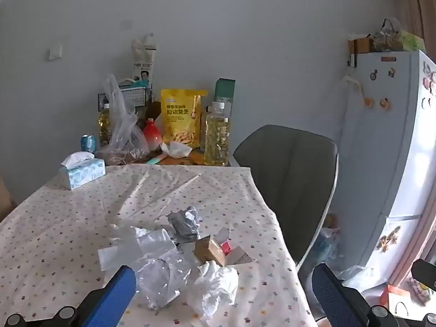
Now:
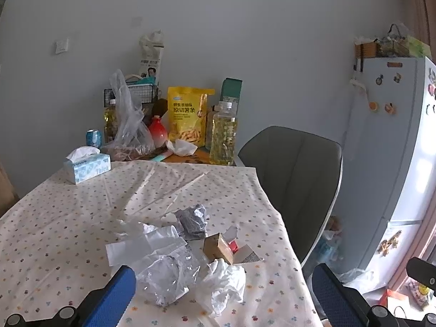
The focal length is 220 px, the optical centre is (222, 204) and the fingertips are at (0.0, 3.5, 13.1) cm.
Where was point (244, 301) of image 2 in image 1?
[236, 303]
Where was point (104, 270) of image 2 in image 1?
[97, 274]
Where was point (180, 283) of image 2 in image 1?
[171, 286]
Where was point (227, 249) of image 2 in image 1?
[218, 251]
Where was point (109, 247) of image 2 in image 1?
[102, 252]
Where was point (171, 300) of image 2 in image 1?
[163, 303]
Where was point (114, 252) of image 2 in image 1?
[106, 257]
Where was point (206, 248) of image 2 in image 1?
[198, 251]
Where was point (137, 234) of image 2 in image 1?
[129, 238]
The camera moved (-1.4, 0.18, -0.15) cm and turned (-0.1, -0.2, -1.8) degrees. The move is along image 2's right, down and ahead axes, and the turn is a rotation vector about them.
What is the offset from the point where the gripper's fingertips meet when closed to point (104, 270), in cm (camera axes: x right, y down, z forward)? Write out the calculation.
Match in image 1: (97, 274)
Lens distortion: too large to triangulate
Depth by eye ≈ 29.2 cm
Right of the camera ≈ -18.2 cm
Down from the camera ≈ 10.0 cm
From the fingertips = (right, down, depth) − fingertips = (-18.2, 10.0, 29.2) − (0.0, 3.5, 13.1) = (-18.2, 6.5, 16.1) cm
Would the fingertips close on that exact spot? no
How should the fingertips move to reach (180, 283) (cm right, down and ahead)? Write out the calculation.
Match in image 1: (171, 286)
Lens distortion: too large to triangulate
Depth by eye ≈ 26.4 cm
Right of the camera ≈ -5.4 cm
Down from the camera ≈ 10.0 cm
From the fingertips = (right, down, depth) − fingertips = (-5.4, 10.0, 26.4) − (0.0, 3.5, 13.1) = (-5.4, 6.5, 13.3) cm
Would the fingertips close on that exact spot? no
